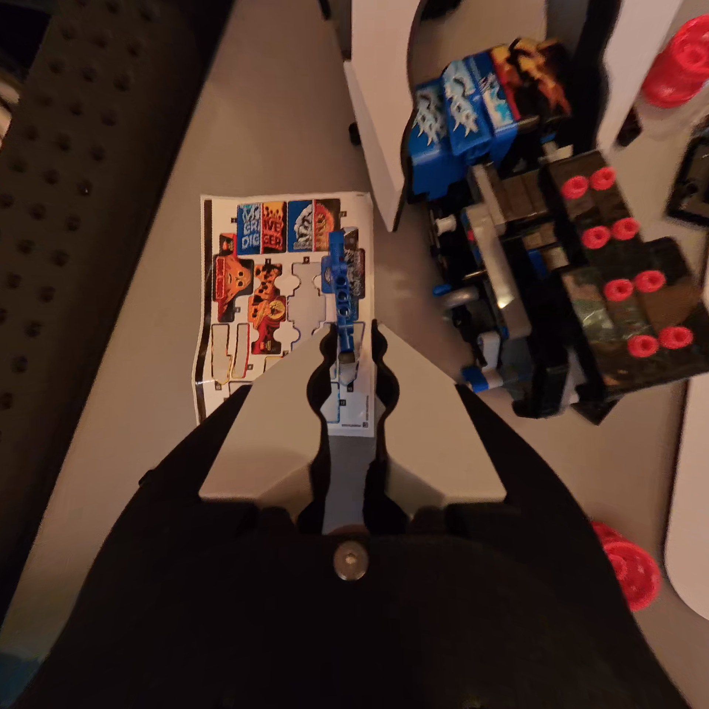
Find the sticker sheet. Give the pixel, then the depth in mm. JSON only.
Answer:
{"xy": [245, 307], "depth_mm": 182}

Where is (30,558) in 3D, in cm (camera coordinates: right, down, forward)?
(-19.8, 12.5, 18.2)

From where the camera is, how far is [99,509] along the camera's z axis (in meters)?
0.18

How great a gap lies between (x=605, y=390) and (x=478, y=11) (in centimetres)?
23.9

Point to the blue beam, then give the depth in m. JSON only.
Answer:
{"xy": [341, 284], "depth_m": 0.150}

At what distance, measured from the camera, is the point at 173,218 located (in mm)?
189

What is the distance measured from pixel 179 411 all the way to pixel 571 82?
24.2 centimetres

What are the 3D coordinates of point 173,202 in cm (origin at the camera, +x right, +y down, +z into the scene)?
(-11.5, -9.7, 19.0)

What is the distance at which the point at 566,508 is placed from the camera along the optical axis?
61 mm

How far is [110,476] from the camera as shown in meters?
0.18

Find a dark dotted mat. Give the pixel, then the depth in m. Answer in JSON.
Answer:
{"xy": [76, 153], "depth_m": 0.173}

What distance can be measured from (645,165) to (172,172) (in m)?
0.28

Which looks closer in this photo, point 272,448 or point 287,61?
point 272,448

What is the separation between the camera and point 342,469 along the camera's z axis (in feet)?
0.56

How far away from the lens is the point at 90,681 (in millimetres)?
38

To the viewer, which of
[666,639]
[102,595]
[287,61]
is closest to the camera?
[102,595]

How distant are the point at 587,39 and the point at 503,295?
0.287 ft

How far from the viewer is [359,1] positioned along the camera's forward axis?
3.48 inches

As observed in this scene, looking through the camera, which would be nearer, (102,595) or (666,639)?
(102,595)

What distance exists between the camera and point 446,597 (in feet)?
0.15
